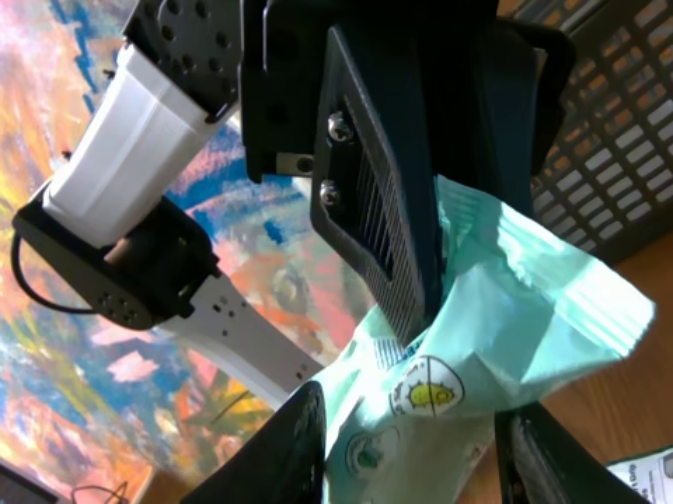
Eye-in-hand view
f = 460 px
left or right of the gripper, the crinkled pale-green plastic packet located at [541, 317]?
right
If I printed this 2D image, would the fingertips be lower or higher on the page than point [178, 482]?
higher
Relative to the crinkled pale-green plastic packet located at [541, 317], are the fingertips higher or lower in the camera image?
lower
